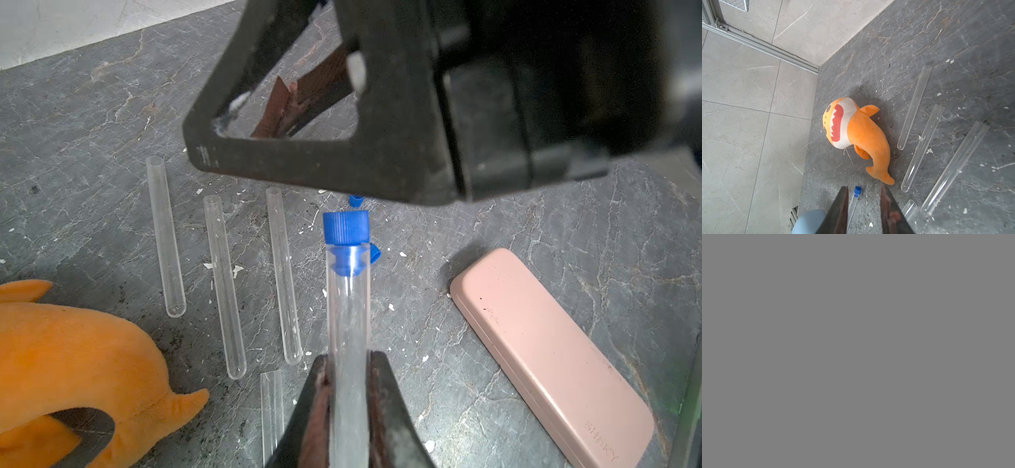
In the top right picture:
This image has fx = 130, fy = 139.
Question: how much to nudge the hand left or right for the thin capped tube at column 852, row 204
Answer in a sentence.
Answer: Taken left-right from the claw, the thin capped tube at column 852, row 204 is located 0.034 metres left.

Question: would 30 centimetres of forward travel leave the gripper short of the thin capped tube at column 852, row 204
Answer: No

